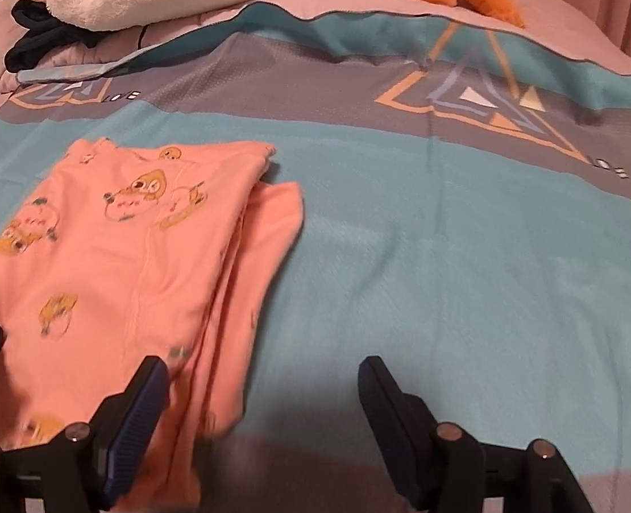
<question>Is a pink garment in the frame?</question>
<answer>yes</answer>
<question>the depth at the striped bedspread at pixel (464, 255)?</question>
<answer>196 millimetres</answer>
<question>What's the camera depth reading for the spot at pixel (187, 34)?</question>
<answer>353 millimetres</answer>
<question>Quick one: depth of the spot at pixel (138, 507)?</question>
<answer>94 millimetres</answer>
